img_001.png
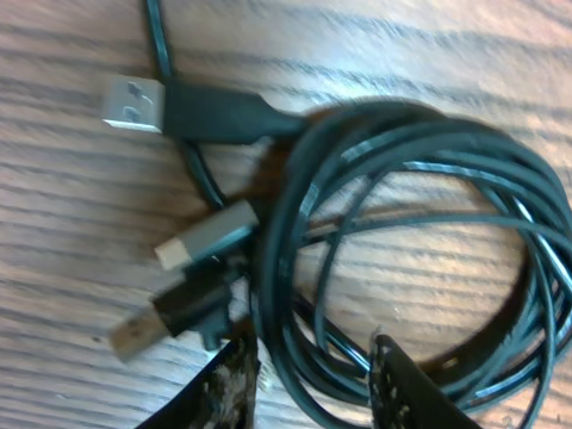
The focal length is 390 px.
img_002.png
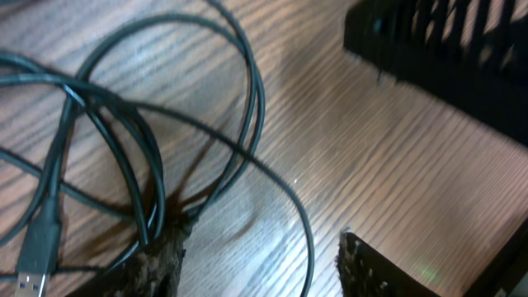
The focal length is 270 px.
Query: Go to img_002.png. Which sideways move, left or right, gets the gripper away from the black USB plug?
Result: right
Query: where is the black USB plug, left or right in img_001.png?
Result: left
